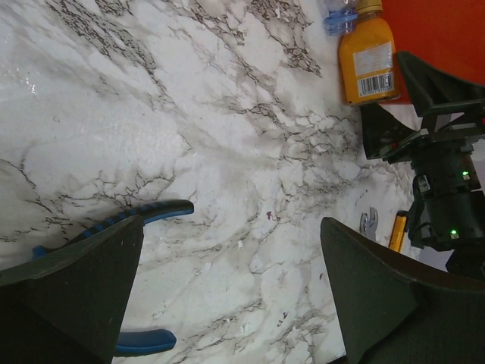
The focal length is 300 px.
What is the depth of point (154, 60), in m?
0.205
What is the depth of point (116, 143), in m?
0.195
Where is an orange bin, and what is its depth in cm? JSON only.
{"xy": [442, 30], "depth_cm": 32.2}
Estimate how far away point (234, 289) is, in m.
0.291
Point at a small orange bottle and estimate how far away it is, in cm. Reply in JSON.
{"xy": [367, 49], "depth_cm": 33.2}
